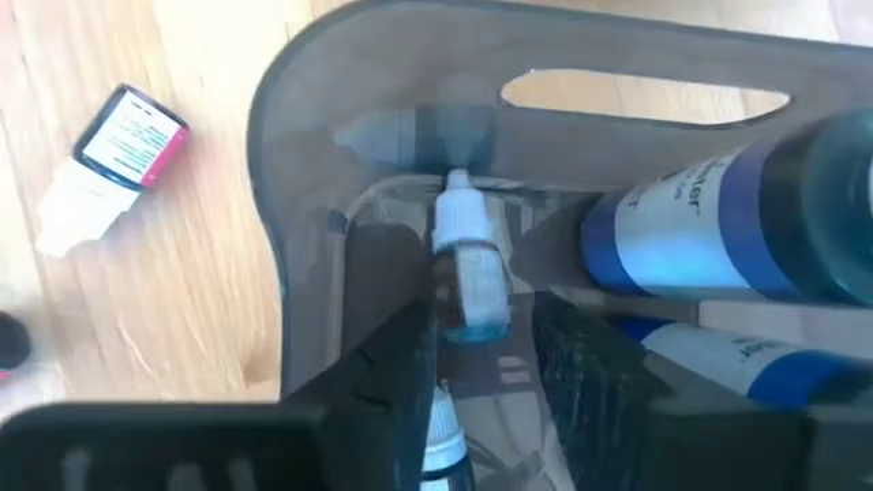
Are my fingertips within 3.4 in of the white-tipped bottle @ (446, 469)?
Yes.
